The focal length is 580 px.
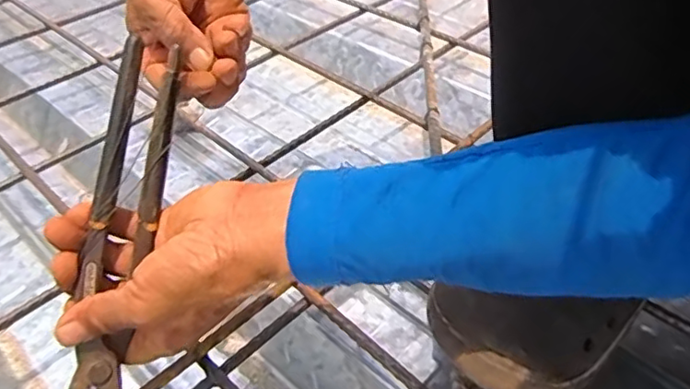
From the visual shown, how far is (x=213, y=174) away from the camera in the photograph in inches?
22.60

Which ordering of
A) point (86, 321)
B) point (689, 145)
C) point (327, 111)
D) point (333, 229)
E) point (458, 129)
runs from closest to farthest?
1. point (689, 145)
2. point (333, 229)
3. point (86, 321)
4. point (458, 129)
5. point (327, 111)

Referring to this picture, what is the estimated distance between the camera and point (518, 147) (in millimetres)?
270

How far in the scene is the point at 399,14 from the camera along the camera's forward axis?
2.682 ft

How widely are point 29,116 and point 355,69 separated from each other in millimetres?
400

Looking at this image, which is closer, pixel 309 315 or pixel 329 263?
pixel 329 263

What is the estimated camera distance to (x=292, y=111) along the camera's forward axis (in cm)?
72.2

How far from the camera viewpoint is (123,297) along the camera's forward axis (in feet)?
1.041

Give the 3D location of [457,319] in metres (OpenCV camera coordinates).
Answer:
(0.064, 0.070, 0.331)

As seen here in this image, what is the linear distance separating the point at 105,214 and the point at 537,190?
0.794ft

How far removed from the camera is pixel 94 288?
0.349m

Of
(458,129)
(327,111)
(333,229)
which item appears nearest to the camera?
(333,229)

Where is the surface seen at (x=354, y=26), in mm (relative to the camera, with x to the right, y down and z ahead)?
(13, -225, 767)

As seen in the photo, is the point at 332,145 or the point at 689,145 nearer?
the point at 689,145

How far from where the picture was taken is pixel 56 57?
79.8cm

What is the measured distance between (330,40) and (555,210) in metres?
0.577

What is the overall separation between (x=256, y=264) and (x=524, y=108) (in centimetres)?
15.9

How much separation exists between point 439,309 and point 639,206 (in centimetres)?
14.4

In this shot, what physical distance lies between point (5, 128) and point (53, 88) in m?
0.108

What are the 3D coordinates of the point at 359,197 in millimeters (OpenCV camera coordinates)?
(8, 1, 289)

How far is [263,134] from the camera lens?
61.3 centimetres

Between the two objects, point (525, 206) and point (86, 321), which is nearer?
point (525, 206)

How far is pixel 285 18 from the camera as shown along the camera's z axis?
0.828 meters
